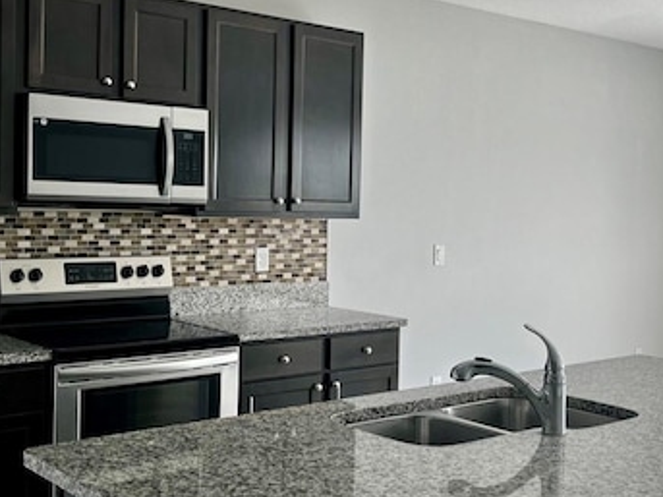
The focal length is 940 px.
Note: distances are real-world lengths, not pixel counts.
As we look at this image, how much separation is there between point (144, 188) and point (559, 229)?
3.03 meters

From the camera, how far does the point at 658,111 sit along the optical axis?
251 inches

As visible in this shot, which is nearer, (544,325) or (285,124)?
(285,124)

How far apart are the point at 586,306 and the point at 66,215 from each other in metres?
3.52

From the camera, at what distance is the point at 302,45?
4.02 m

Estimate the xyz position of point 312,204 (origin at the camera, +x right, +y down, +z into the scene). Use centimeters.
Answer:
(-8, -19, 411)

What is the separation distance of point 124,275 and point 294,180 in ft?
2.66

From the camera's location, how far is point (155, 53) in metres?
3.59

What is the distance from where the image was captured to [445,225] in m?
5.11

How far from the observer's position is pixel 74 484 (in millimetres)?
1708

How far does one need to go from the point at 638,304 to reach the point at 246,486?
5.20 metres

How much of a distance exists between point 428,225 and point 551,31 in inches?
61.3

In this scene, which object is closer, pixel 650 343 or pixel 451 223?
pixel 451 223

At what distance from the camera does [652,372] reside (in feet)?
9.68

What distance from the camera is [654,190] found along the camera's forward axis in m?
6.41

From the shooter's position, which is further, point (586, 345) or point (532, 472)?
point (586, 345)

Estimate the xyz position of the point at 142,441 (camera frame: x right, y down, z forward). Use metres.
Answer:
(-0.39, 0.40, 1.99)

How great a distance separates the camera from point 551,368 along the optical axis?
2.16 m

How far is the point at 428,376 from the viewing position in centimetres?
502

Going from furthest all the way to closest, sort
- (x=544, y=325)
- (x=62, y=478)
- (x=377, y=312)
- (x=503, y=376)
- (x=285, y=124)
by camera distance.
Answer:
(x=544, y=325), (x=377, y=312), (x=285, y=124), (x=503, y=376), (x=62, y=478)

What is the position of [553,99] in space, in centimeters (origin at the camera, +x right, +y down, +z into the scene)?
(135, -90, 567)

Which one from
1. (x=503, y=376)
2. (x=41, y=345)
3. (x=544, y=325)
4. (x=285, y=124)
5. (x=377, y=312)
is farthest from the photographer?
(x=544, y=325)

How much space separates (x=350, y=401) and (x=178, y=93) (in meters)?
1.70
